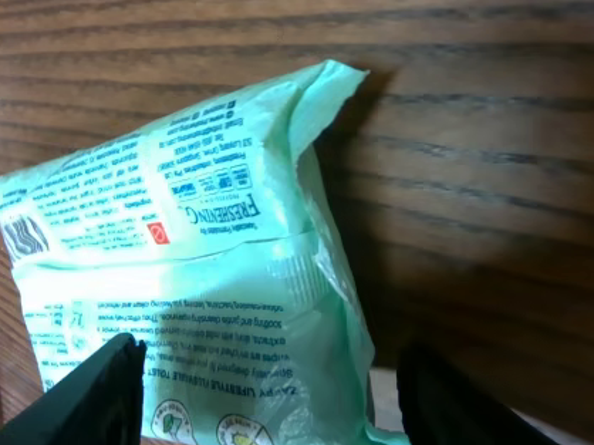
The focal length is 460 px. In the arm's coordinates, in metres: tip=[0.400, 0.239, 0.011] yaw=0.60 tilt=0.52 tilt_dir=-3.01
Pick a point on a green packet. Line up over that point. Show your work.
Green packet: pixel (171, 238)
Where the gripper would land: (281, 360)
Gap right in the image ≈ -0.021 m
Gap up in the image ≈ 0.025 m
Image right, in the arm's axes = (cos(yaw), sin(yaw)) = (cos(0.60), sin(0.60)) = (0.825, 0.565)
Image up, in the arm's axes = (-sin(yaw), cos(yaw)) = (-0.565, 0.825)
Move = gap right × image right + gap up × image up = -0.021 × (0.825, 0.565) + 0.025 × (-0.565, 0.825) = (-0.031, 0.009) m
Target = tip + move = (0.400, 0.239) + (-0.031, 0.009) = (0.369, 0.248) m
Distance to move = √((-0.031)² + 0.009²) = 0.032 m
Lined up before moving (within 0.02 m)? 0.032 ≥ 0.02, so no
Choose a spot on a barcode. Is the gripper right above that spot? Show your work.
Barcode: pixel (23, 236)
Where the gripper would land: (281, 360)
Gap right in the image ≈ -0.074 m
Gap up in the image ≈ 0.017 m
Image right, in the arm's axes = (cos(yaw), sin(yaw)) = (cos(0.60), sin(0.60)) = (0.825, 0.565)
Image up, in the arm's axes = (-sin(yaw), cos(yaw)) = (-0.565, 0.825)
Move = gap right × image right + gap up × image up = -0.074 × (0.825, 0.565) + 0.017 × (-0.565, 0.825) = (-0.071, -0.028) m
Target = tip + move = (0.400, 0.239) + (-0.071, -0.028) = (0.329, 0.211) m
Distance to move = √((-0.071)² + (-0.028)²) = 0.076 m
Lined up (within 0.02 m)? 0.076 ≥ 0.02, so no
